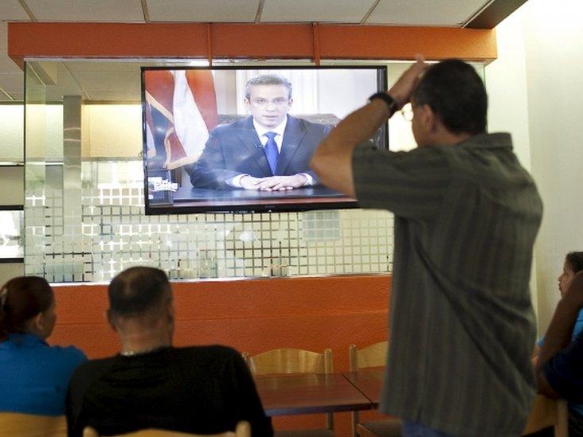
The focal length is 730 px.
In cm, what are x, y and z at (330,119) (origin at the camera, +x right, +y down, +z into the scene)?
(26, -65, 477)

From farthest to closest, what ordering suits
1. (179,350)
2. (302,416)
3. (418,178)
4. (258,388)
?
(302,416) → (258,388) → (179,350) → (418,178)

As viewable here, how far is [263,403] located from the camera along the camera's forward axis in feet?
8.31

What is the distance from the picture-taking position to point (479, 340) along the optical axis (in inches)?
54.8

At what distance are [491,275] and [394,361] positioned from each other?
254mm

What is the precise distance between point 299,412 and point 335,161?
124 cm

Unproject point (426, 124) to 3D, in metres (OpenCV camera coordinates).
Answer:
(0.28, -0.20, 1.53)

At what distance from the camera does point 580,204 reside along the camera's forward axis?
13.9 ft

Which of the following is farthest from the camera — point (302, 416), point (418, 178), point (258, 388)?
point (302, 416)

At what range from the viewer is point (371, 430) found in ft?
11.3

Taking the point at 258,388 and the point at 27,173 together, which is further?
the point at 27,173

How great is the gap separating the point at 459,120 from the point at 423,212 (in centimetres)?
23

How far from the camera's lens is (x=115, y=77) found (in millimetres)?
5311

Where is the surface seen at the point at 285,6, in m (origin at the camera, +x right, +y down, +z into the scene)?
(-0.04, -1.30, 4.50)

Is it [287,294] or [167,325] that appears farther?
[287,294]

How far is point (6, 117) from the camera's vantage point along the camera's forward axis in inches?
296

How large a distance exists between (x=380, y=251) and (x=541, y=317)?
1.21 meters

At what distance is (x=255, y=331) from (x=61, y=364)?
7.59ft

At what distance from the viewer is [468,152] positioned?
4.70 feet

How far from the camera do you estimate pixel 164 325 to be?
1.98 m

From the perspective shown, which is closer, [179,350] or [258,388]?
[179,350]

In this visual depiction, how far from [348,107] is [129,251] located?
1.70 metres

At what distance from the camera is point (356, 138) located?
59.1 inches
